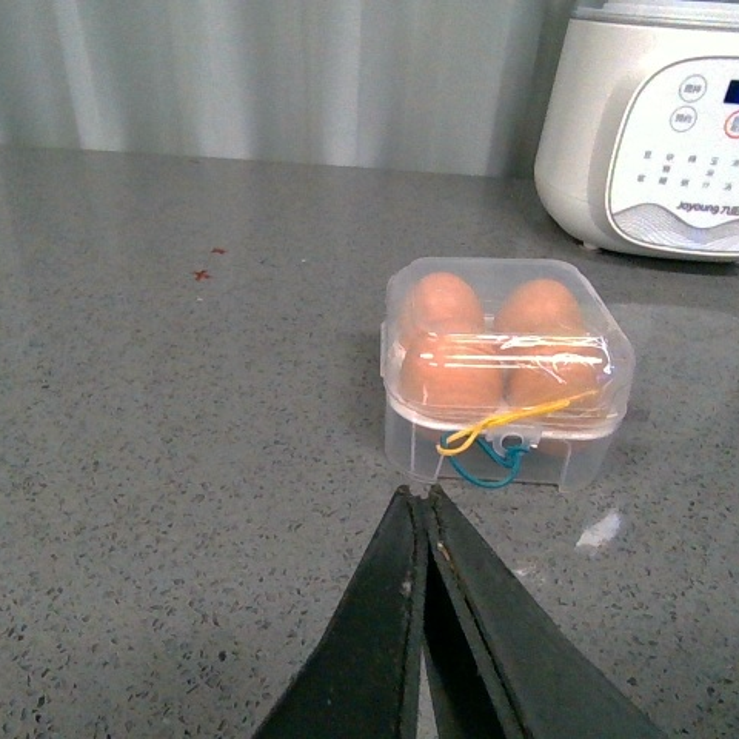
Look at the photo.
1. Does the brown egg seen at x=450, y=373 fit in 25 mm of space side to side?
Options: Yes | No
No
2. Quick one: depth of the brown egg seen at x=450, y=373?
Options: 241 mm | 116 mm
241 mm
